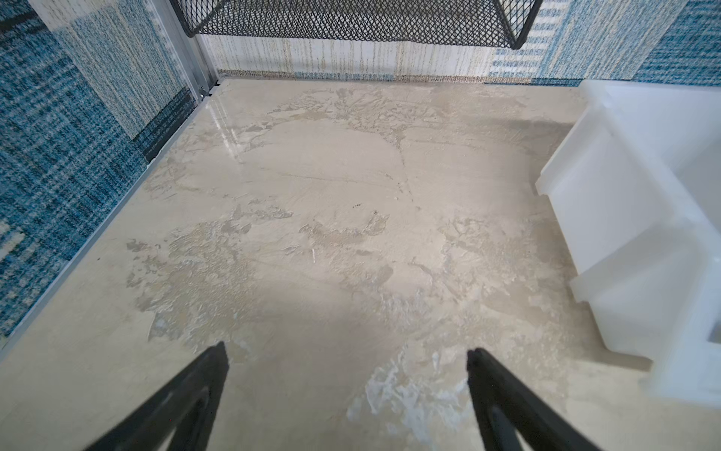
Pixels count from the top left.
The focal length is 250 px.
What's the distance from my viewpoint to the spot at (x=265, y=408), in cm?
Around 14.1 centimetres
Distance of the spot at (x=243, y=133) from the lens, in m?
Around 0.295 metres
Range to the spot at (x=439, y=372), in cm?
Around 15.0 centimetres
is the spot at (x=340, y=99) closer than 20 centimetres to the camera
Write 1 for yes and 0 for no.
0
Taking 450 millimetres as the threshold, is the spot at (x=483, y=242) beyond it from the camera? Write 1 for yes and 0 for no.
0
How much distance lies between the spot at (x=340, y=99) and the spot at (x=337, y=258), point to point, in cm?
Around 22.2 centimetres
